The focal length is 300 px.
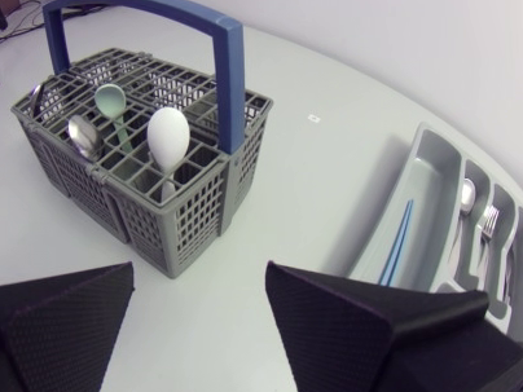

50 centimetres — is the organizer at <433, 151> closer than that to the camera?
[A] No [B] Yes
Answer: B
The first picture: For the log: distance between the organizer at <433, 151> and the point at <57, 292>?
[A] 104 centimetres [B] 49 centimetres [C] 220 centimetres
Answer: B
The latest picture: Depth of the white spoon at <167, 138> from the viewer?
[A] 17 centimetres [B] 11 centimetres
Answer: A
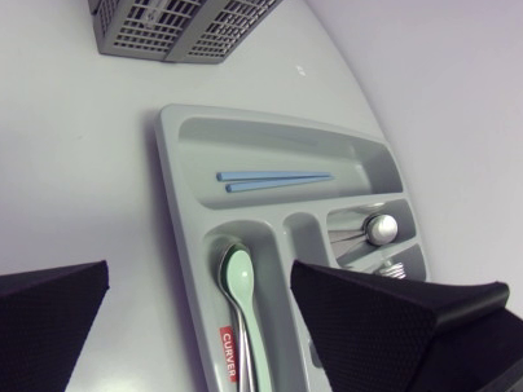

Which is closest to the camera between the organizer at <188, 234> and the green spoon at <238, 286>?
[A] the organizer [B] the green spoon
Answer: A
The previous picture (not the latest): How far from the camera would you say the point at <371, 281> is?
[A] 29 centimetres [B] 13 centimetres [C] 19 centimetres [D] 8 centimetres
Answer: A
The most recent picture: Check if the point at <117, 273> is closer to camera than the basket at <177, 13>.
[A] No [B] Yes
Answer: B
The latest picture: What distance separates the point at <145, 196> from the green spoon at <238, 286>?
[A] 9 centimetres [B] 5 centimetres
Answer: A
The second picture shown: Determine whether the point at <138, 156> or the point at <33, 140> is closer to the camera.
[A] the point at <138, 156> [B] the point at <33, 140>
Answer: B
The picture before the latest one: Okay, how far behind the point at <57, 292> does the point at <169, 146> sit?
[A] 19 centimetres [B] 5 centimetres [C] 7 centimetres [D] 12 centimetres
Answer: D
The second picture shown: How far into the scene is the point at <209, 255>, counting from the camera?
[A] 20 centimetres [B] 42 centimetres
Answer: A
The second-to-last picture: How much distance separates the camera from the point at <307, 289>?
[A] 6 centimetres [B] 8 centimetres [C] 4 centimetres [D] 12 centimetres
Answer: B
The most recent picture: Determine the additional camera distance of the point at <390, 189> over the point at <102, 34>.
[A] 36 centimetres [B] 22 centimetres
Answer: B
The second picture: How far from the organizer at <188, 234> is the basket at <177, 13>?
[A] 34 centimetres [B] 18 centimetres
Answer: B
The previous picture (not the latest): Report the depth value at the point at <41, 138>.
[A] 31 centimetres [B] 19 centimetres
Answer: B
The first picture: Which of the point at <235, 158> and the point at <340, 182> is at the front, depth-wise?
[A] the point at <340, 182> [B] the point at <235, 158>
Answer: B
